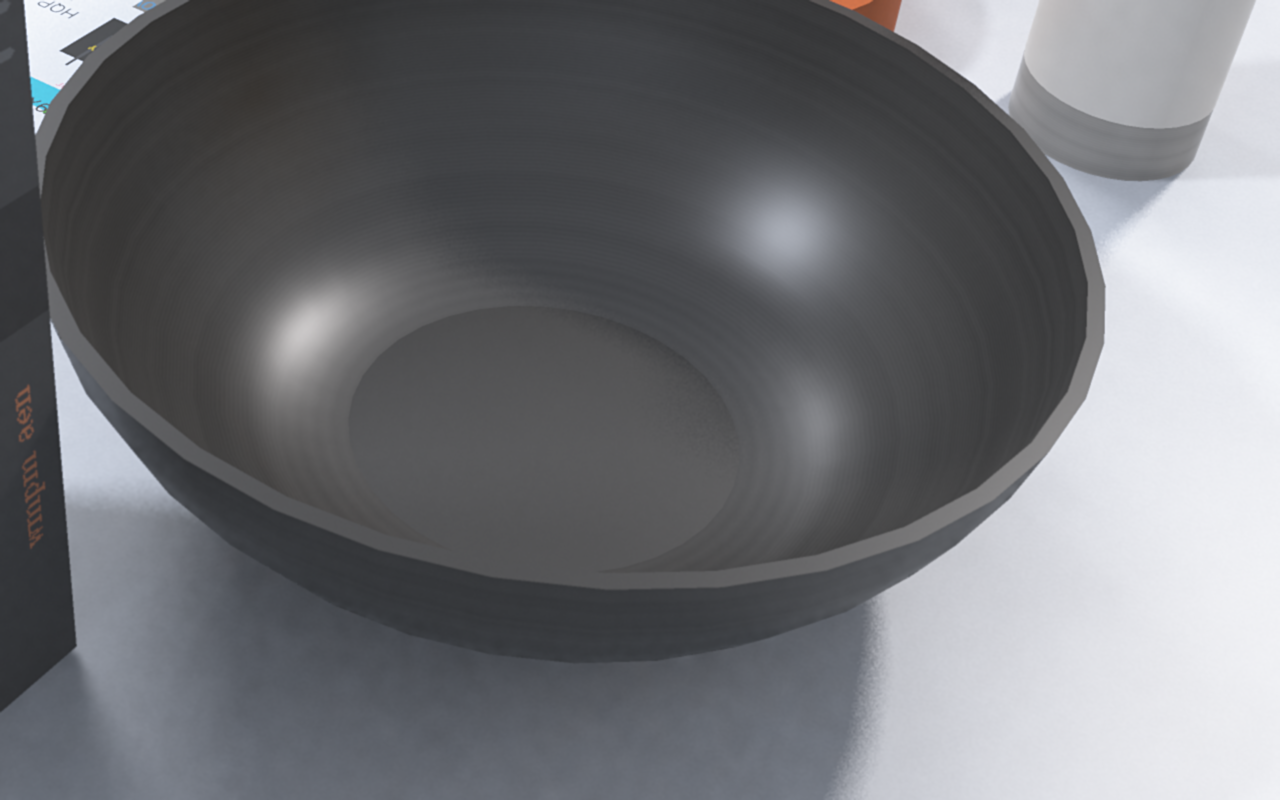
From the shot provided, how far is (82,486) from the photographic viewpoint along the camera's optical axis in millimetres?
342

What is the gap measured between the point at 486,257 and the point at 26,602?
13.2 centimetres

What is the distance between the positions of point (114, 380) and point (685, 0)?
0.164 metres

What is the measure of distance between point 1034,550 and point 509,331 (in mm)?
109

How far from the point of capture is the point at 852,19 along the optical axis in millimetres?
384

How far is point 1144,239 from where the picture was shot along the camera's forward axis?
0.444m

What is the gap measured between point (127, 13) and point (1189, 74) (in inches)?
9.63

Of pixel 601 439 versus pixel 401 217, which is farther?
pixel 401 217

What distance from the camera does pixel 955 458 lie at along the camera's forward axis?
0.337 metres

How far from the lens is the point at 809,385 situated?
1.234ft

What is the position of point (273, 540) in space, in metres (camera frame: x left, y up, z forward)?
(0.051, -0.020, 0.272)

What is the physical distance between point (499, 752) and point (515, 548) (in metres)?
0.041

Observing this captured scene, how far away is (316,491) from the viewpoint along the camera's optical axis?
0.341 meters

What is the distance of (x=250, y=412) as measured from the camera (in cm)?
34.8

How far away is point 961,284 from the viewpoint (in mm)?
366

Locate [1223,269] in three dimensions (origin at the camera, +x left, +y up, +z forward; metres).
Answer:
(-0.131, 0.029, 0.439)

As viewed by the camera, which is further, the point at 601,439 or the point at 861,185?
the point at 861,185

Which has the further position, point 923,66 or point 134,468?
point 923,66

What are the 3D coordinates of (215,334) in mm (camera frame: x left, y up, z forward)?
(77, 12, 354)

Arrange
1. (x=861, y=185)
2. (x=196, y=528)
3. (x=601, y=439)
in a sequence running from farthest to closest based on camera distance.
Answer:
(x=861, y=185) → (x=601, y=439) → (x=196, y=528)

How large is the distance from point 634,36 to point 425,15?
43 mm

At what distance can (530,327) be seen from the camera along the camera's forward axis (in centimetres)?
38.5

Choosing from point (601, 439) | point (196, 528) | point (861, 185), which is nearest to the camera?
point (196, 528)
